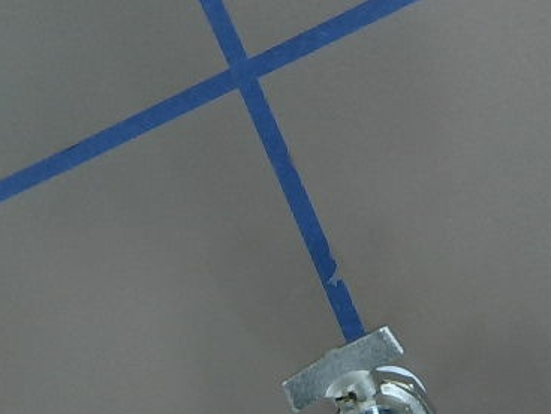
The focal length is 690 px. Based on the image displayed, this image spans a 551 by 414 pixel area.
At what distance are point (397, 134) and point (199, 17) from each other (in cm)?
10.9

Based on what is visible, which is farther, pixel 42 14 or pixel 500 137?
pixel 42 14

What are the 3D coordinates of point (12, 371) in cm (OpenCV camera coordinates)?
(-13.3, 8.3, 37.0)

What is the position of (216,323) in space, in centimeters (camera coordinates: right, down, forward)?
(-2.8, 5.5, 33.8)

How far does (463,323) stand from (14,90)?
0.246 metres

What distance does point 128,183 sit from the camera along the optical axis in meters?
0.344

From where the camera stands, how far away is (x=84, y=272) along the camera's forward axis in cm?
35.4

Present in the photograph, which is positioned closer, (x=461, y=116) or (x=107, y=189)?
(x=461, y=116)

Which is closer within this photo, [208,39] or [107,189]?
[208,39]

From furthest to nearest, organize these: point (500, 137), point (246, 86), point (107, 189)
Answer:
1. point (107, 189)
2. point (246, 86)
3. point (500, 137)

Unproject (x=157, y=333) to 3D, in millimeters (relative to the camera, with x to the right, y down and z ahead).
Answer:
(-57, 61, 347)

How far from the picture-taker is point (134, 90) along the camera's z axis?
33.8 cm

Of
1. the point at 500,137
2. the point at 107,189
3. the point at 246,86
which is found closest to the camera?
the point at 500,137

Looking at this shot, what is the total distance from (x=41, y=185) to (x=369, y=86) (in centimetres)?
17.2

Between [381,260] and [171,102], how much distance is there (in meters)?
0.124

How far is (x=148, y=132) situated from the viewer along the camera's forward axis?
0.338 m

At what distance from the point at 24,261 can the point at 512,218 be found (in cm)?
24.0

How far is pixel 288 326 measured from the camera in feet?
1.078

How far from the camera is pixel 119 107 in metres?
0.341

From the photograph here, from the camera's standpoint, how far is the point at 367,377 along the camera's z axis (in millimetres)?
276

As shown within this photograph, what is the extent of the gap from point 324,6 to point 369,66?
3.5 cm

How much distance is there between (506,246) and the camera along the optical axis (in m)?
0.298

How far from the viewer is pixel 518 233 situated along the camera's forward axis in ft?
0.973
